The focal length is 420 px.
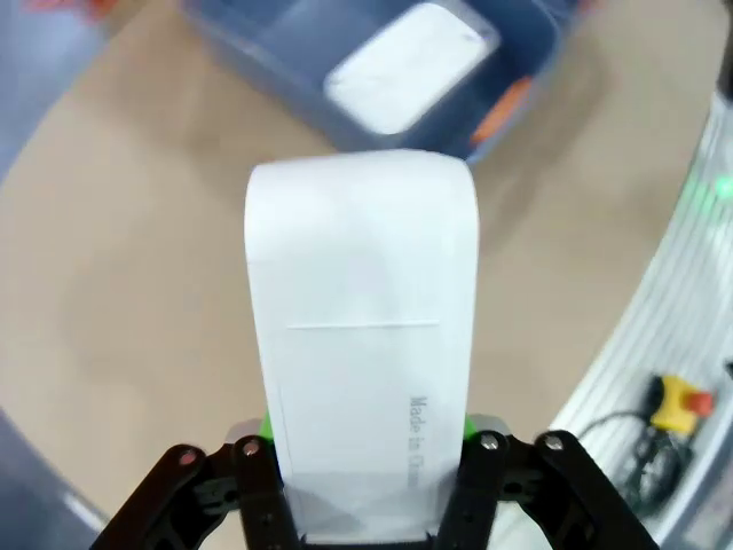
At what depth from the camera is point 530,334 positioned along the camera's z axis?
362 mm

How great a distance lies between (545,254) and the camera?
14.40 inches

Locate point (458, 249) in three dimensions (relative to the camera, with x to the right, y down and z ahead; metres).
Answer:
(0.019, -0.006, 0.083)

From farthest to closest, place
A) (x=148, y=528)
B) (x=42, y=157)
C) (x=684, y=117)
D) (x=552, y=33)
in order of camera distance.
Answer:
(x=684, y=117) → (x=42, y=157) → (x=552, y=33) → (x=148, y=528)

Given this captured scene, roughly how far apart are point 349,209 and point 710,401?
2.118 ft

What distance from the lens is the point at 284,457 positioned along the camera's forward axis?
96mm

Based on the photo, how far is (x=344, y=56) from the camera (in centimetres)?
34.2

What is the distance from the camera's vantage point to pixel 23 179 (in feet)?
1.028

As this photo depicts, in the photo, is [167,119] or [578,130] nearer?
[167,119]

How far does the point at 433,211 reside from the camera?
8.1 cm

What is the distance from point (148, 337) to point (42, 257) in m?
0.143

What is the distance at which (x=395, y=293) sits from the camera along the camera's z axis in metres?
0.084

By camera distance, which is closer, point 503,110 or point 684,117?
point 503,110

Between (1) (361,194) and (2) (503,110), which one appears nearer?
(1) (361,194)

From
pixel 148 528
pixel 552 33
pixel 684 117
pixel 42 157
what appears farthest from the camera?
pixel 684 117

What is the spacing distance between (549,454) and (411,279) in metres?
0.064

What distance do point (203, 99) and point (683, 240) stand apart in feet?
2.378

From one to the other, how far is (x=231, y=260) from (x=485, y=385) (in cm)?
24.7

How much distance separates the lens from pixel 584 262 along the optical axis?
37.1 cm

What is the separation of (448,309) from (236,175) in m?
0.299

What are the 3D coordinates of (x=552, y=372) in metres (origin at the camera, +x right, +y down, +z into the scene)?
(0.178, 0.088, 0.364)

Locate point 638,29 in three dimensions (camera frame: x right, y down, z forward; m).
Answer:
(0.362, -0.335, 0.393)

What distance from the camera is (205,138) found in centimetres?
33.5
